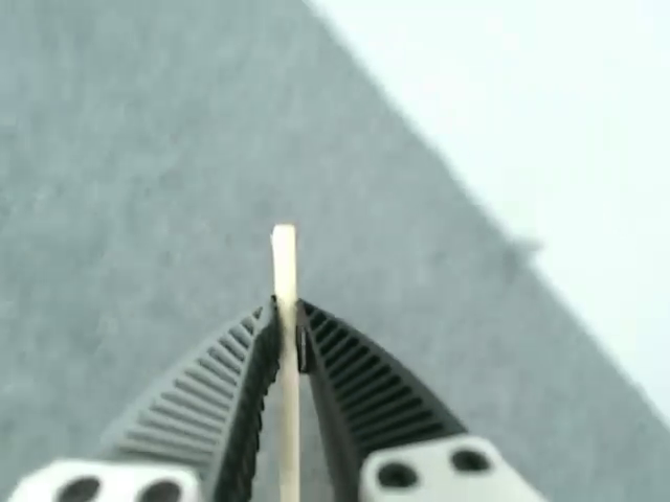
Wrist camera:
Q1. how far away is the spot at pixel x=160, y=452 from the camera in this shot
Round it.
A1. 8 cm.

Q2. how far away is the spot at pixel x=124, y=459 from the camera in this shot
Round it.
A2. 8 cm.

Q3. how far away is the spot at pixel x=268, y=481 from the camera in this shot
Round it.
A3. 28 cm.

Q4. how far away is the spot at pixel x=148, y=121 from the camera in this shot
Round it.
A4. 34 cm.

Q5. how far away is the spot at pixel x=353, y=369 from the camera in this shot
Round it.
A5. 10 cm.

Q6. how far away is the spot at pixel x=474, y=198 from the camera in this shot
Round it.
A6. 47 cm.

